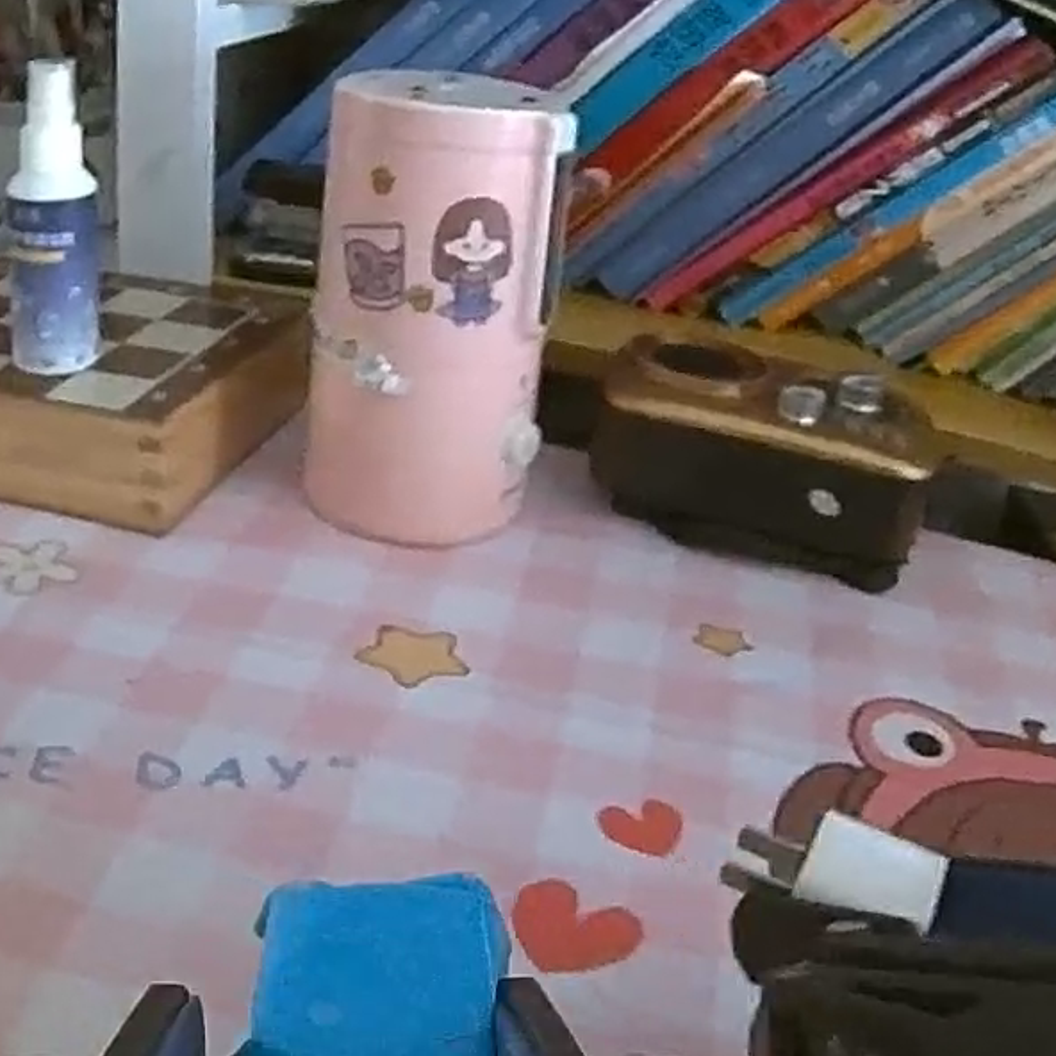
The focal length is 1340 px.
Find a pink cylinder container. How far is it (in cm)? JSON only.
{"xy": [441, 231], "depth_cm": 41.9}
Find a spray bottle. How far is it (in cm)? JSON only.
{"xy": [56, 198], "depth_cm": 44.3}
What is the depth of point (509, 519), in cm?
50.2
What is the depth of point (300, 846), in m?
0.350
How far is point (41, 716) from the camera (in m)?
0.388
